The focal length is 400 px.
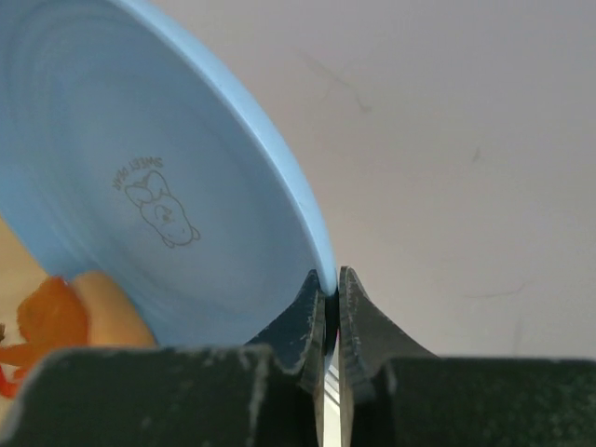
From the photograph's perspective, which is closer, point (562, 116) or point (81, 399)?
point (81, 399)

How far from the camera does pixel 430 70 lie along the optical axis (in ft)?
0.981

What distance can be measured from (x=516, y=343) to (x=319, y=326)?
1.175ft

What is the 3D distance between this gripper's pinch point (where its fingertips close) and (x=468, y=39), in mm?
223

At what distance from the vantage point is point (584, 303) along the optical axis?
314mm

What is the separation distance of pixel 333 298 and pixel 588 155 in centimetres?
25.5

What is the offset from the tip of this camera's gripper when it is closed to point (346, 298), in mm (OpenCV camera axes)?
(0, 1, -41)

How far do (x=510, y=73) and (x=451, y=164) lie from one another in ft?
0.271

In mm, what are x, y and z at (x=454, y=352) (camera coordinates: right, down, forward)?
(170, 140, 419)

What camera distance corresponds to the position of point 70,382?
3.3cm

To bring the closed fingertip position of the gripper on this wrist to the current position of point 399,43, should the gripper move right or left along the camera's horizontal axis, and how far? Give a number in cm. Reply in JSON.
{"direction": "right", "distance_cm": 6.5}

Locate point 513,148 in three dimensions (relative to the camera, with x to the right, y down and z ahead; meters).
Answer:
(0.164, -0.057, 0.291)

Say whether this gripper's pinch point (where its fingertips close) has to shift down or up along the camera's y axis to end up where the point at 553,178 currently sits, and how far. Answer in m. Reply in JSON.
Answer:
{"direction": "up", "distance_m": 0.053}

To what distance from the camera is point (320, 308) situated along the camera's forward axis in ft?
0.337

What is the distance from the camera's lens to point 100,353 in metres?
0.035

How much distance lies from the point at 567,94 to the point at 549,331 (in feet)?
0.692

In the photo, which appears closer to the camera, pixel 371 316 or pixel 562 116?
pixel 371 316

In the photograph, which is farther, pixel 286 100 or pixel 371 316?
pixel 286 100

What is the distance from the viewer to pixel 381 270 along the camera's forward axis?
425 mm

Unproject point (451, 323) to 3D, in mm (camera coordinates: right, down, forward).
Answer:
(160, 105, 405)

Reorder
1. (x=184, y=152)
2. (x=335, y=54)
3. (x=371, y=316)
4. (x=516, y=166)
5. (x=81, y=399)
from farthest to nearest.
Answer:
(x=335, y=54), (x=516, y=166), (x=184, y=152), (x=371, y=316), (x=81, y=399)

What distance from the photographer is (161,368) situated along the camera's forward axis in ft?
0.110

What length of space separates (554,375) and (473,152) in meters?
0.313

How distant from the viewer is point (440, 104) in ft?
1.007

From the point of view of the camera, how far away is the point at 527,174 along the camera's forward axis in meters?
0.294

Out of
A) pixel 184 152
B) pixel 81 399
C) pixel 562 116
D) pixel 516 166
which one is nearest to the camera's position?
pixel 81 399

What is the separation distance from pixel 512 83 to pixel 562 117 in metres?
0.042
